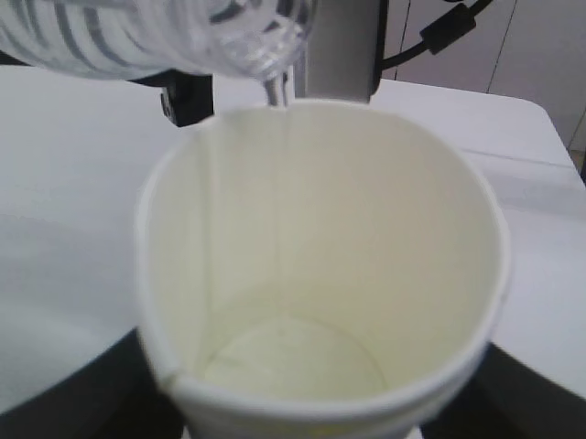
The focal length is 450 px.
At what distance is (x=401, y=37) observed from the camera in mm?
1638

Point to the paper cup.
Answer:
(321,273)

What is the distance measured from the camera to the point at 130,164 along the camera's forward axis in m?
0.332

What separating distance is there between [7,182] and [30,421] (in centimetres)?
28.9

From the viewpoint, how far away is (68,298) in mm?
226

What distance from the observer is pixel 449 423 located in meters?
0.083

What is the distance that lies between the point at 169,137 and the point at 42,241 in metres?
0.139

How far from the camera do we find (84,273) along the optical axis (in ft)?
0.787

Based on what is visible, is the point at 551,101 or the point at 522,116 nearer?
the point at 522,116

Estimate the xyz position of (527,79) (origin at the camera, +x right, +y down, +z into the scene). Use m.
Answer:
(0.738, -0.395, 1.429)

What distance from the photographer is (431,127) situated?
0.409m

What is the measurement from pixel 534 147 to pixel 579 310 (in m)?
0.189

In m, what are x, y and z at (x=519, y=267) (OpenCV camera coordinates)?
(0.131, 0.036, 0.262)

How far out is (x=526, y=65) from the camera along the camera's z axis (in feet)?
4.615

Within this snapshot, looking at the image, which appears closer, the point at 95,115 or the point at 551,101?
the point at 95,115

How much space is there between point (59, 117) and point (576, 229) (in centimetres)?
40.2

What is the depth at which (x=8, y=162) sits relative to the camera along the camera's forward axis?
0.324 m

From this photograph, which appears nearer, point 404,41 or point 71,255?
point 71,255
